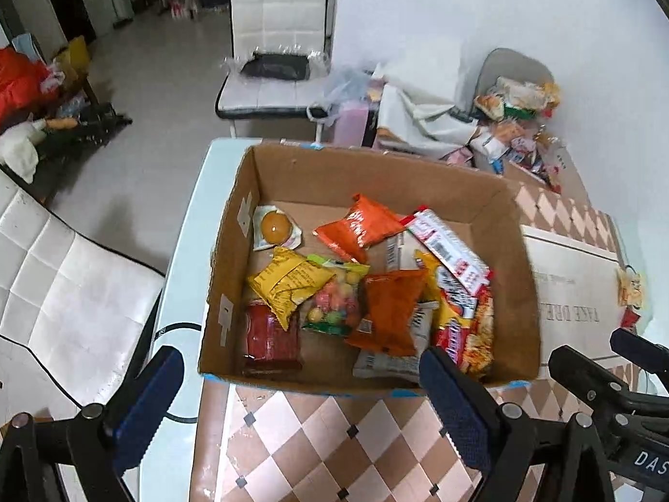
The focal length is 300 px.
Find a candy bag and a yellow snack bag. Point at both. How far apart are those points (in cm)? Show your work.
Candy bag: at (369, 223), depth: about 34.7 cm
Yellow snack bag: at (291, 279), depth: about 31.5 cm
Difference across the image: about 11.3 cm
Depth difference = 34.7 - 31.5 = 3.2 cm
Straight-line distance = sqrt(difference across the image^2 + depth difference^2) = sqrt(11.3^2 + 3.2^2) = 11.7 cm
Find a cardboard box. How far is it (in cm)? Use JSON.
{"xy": [312, 183], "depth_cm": 36.9}
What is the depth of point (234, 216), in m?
0.31
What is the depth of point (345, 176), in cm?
35.3
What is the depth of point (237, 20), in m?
0.91
